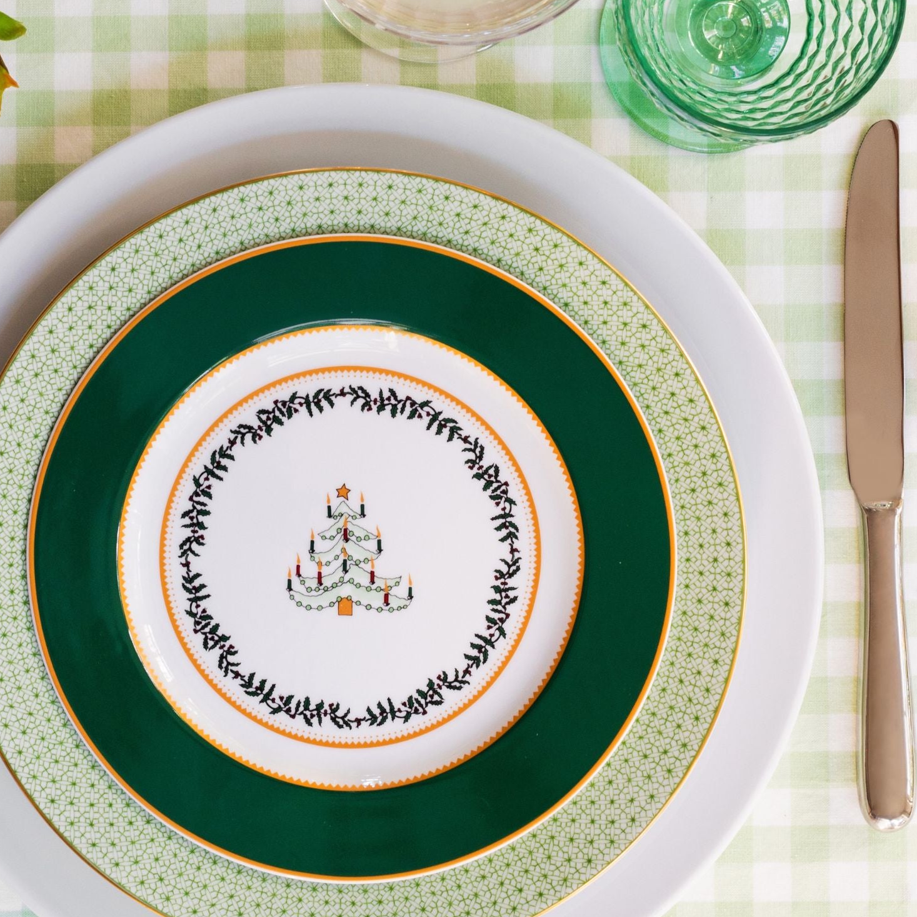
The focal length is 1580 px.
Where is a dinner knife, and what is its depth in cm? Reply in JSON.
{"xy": [878, 465], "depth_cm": 53.1}
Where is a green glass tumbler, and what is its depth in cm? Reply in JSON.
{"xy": [751, 4], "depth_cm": 53.4}
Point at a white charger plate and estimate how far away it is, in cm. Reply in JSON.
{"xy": [312, 145], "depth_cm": 50.6}
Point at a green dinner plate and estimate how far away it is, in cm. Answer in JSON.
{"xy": [402, 537], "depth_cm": 50.9}
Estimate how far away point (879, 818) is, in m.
0.54
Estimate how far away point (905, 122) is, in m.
0.54
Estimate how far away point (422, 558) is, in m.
0.51
